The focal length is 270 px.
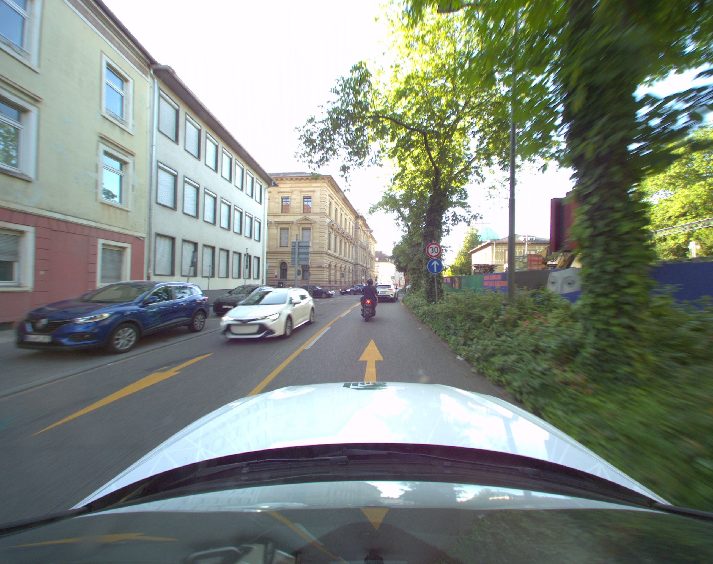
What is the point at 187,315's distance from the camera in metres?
8.18

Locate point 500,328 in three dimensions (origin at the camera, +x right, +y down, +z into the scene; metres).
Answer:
(2.54, 0.87, 4.87)

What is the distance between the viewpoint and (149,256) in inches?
485

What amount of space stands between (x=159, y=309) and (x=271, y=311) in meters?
2.85

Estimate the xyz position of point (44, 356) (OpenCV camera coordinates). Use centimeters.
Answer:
(-662, 157, 559)

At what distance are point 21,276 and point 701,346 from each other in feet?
50.2

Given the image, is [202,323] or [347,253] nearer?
[202,323]

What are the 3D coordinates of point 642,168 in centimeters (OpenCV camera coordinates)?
(273, -108, 260)

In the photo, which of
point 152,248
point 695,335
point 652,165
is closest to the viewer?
point 652,165

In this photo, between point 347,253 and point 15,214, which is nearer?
point 15,214

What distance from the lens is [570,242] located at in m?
3.22

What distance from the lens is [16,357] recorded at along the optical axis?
547cm

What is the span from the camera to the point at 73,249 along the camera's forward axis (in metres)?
9.19

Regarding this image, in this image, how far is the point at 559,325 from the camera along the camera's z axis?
10.9ft

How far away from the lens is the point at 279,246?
38.6 metres

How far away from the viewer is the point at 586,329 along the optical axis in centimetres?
310

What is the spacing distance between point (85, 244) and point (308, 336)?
29.8ft

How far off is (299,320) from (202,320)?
3.32 metres

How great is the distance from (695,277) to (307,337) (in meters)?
9.55

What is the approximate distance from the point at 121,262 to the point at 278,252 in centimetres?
2705

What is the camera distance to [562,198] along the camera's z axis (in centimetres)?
324

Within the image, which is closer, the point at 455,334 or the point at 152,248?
the point at 455,334

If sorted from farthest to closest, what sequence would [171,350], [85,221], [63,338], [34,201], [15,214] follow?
[85,221] > [34,201] > [15,214] > [171,350] > [63,338]
